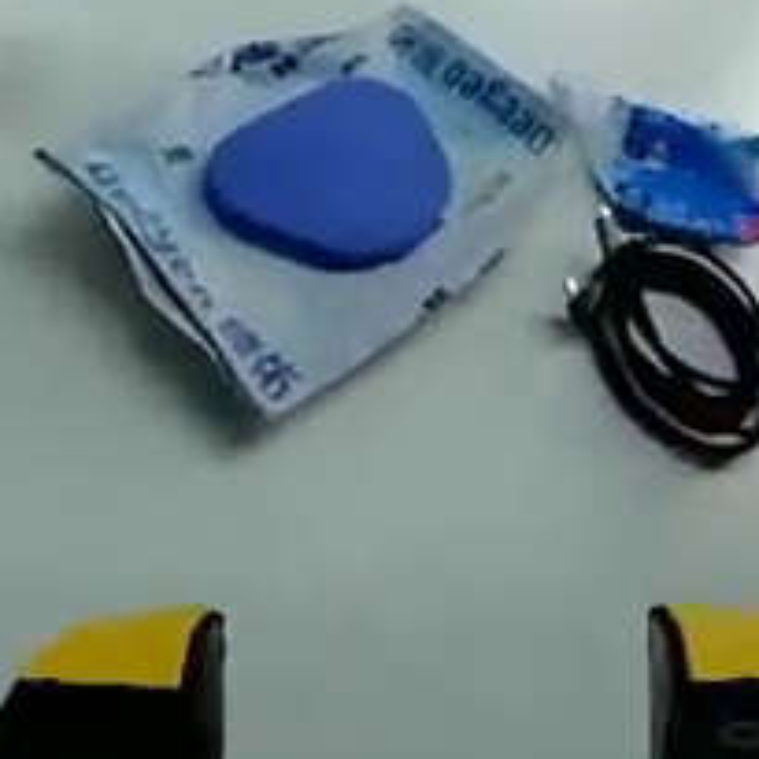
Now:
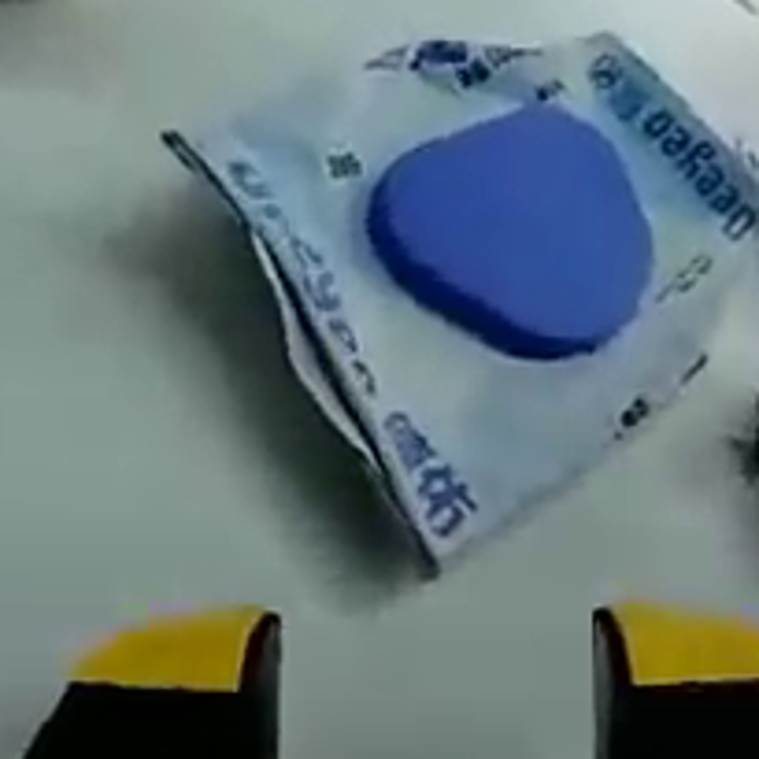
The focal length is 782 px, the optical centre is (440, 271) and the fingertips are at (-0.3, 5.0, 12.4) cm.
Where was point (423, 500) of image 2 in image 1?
[256, 377]
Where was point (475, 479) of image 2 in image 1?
[300, 359]
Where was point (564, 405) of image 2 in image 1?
[375, 300]
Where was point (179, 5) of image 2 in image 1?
[46, 52]
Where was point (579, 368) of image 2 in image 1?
[388, 273]
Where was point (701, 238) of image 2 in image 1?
[503, 158]
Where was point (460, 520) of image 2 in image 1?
[288, 388]
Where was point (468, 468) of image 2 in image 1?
[293, 352]
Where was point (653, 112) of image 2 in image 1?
[449, 64]
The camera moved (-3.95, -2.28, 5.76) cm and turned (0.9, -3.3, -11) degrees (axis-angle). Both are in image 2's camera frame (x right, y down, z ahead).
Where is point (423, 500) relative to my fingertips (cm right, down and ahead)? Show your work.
Match in image 1: (256, 377)
Lens distortion: small
Without the rotation = (256, 377) rotated by (-0.9, 3.3, 11) degrees = (285, 356)
Parallax in y = 356 - 500 = -144 px
Pixels from centre = 356 - 271 = 85 px
Depth = (focal length · move down - pixels from centre · move ahead) / parallax = (782 · (-2.28) - 85 · 5.76) / (-144) = (-1782.96 - 489.6) / (-144) = -2272.56 / (-144) = 15.8 cm
Right of the camera ≈ -0.3 cm
Down from the camera ≈ 4.8 cm
Offset = (right, down, depth) - fingertips = (-0.3, 4.8, 15.8) - (-0.3, 5.0, 12.4) = (0.0, -0.2, 3.4) cm
Between the fingers? no
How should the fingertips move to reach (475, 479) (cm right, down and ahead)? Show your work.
Match in image 1: (300, 359)
Lens distortion: small
Without the rotation = (300, 359) rotated by (-0.9, 3.3, 11) degrees = (330, 347)
Parallax in x = 330 - 475 = -145 px
Pixels from centre = 330 - 440 = -110 px
Depth = (focal length · move right - pixels from centre · move ahead) / parallax = (782 · (-3.95) - (-110) · 5.76) / (-145) = (-3088.9 - (-633.6)) / (-145) = -2455.3 / (-145) = 16.9 cm
Right of the camera = (x - centre x) · depth / focal length = (475 - 440) · 16.9 / 782 = 0.8 cm
Down from the camera = (y - centre y) · depth / focal length = (479 - 271) · 16.9 / 782 = 4.5 cm
Offset = (right, down, depth) - fingertips = (0.8, 4.5, 16.9) - (-0.3, 5.0, 12.4) = (1.1, -0.5, 4.5) cm
Between the fingers? no
